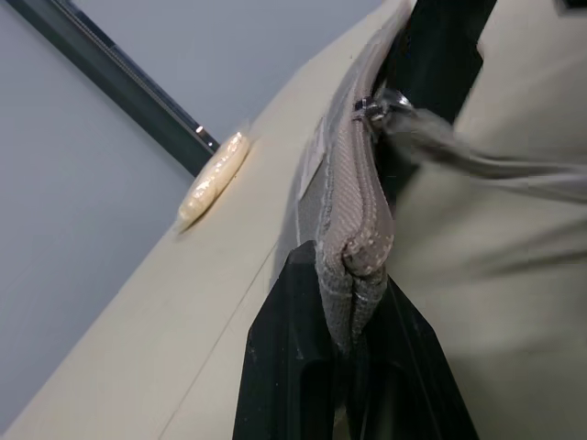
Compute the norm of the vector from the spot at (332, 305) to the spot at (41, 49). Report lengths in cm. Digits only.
98.7
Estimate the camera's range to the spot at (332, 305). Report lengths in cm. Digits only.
6.2
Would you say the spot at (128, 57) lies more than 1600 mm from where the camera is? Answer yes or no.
no
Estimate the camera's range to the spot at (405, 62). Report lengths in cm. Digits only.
9.5
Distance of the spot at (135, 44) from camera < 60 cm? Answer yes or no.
no
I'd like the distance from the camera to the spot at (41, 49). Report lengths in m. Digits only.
0.776
